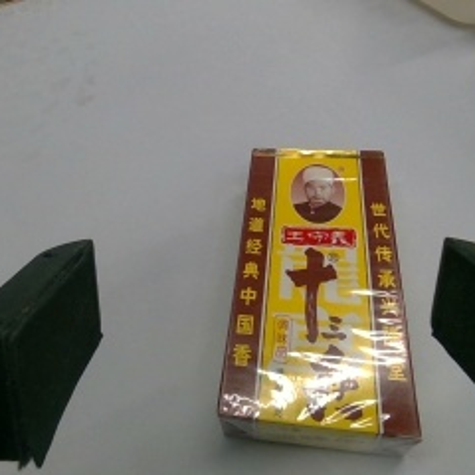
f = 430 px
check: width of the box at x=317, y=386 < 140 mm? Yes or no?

yes

